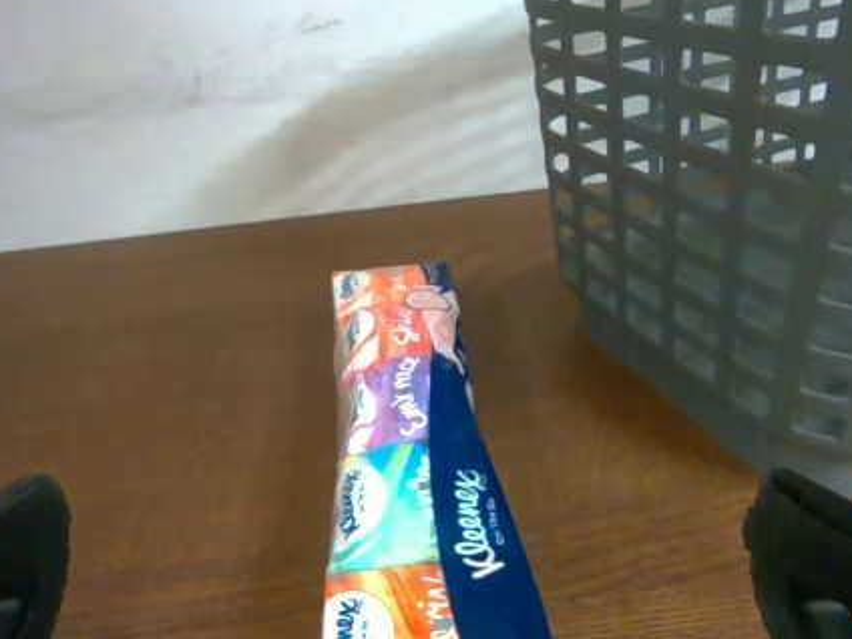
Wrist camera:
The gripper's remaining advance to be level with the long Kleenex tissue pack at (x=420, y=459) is 13.1 cm.
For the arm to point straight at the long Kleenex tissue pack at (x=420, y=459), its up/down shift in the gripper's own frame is 10.6 cm down.
